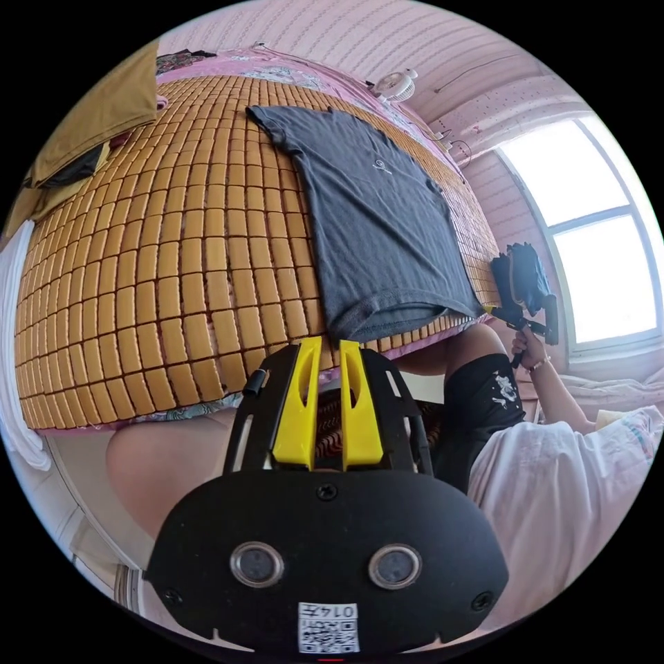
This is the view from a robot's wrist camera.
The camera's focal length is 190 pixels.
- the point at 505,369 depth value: 13.7 inches
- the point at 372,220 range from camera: 11.0 inches
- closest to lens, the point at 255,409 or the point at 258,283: The point at 255,409
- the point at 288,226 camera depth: 8.3 inches
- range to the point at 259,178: 7.6 inches
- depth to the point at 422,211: 14.9 inches
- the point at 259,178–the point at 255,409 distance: 10.7 inches
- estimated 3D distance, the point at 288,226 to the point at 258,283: 3.4 inches
